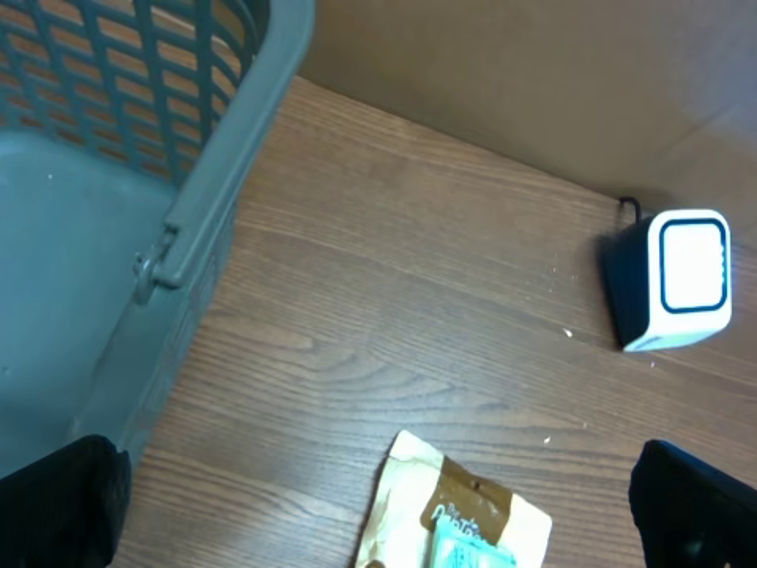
Question: In the camera's view, shifting the gripper which way, left or right, would narrow the sideways gap to the crinkled packet at (431, 491)?
Answer: Right

Question: On which side of the crinkled packet at (431, 491), left or right as the camera sees it, should a brace go so it doesn't tip when the gripper pulls it sideways?
Answer: Left

Question: Does the right side of the frame lie nearer to the grey basket at (67, 117) than the left side does?
Answer: No

